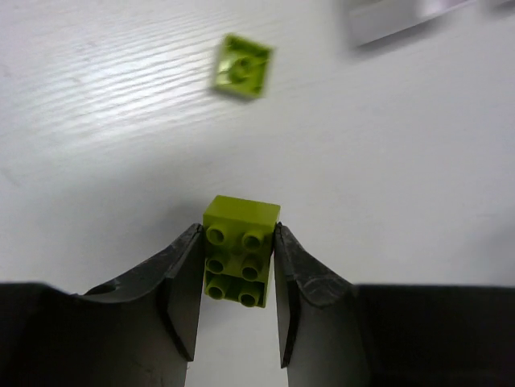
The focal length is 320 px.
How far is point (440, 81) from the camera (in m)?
0.274
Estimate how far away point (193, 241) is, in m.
0.118
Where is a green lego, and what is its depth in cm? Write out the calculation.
Position in the image: (242, 66)
Edges: (236, 93), (249, 40)
Apparent span = sqrt((249 - 236)**2 + (93 - 40)**2) = 55 px
True span ~ 3.3 cm
Depth = focal length * true span / apparent span = 320 * 3.3 / 55 = 19.2 cm
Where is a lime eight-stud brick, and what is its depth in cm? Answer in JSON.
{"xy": [238, 225], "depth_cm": 13.5}
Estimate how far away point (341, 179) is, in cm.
26.0
